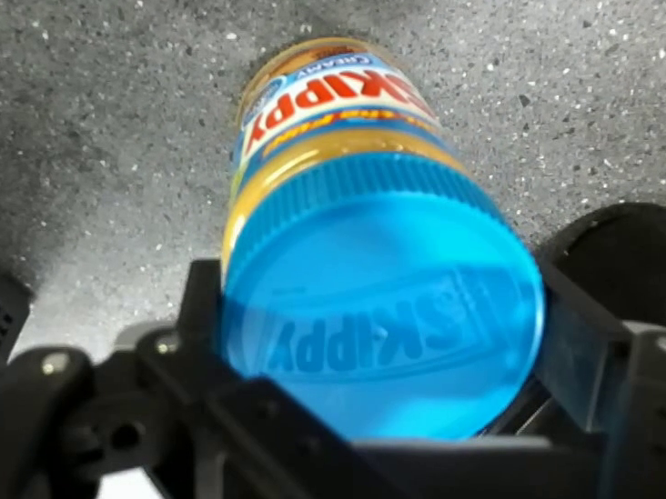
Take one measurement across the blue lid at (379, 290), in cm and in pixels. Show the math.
Physical span ≈ 7.3 cm
Edges: (253, 212), (524, 381)
Span in pixels = √((524 − 253)² + (381 − 212)²) = 319 px
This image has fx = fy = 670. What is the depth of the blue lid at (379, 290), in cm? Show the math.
Depth = focal length × physical span ÷ span in pixels = 670 × 7.3 ÷ 319 = 15.3 cm
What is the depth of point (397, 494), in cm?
7.6
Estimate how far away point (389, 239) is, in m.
0.14
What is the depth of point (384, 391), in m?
0.16
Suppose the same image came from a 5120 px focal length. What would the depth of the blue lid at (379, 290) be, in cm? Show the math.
Depth = focal length × physical span ÷ span in pixels = 5120 × 7.3 ÷ 319 = 117.2 cm
